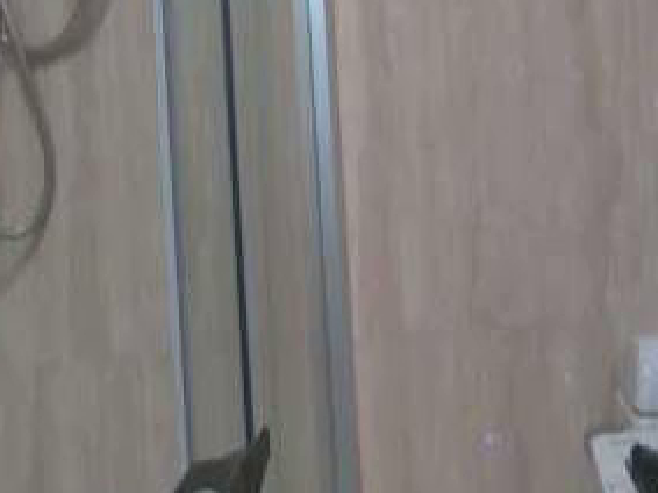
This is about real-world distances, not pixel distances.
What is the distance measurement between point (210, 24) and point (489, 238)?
0.502 m

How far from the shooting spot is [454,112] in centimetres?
102.7

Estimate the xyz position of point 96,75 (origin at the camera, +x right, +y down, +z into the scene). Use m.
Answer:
(-0.320, -0.180, 1.094)

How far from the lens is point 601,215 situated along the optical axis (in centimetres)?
98.0

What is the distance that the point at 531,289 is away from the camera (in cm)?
100.1

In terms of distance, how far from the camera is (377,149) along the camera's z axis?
105.3 cm

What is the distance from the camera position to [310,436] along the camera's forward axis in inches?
39.87

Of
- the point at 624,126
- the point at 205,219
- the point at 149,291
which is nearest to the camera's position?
the point at 205,219

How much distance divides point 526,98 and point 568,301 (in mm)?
217

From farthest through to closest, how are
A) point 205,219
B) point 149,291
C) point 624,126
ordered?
point 149,291 → point 624,126 → point 205,219

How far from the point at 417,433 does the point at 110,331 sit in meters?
0.446

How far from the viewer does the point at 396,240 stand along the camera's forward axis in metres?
1.046

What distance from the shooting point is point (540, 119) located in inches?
39.28

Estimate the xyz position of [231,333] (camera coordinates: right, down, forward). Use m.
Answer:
(-0.083, 0.058, 0.681)

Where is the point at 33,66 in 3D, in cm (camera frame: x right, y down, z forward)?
(-41.1, -19.1, 111.2)

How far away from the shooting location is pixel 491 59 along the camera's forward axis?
1014 millimetres

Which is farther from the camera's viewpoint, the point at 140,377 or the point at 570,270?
the point at 140,377

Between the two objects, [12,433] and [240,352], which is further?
[12,433]

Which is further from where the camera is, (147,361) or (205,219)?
(147,361)

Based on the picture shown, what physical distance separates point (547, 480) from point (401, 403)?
8.49 inches

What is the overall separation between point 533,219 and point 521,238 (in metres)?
0.025

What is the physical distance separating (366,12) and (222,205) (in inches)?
18.20

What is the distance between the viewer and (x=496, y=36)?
1.013m
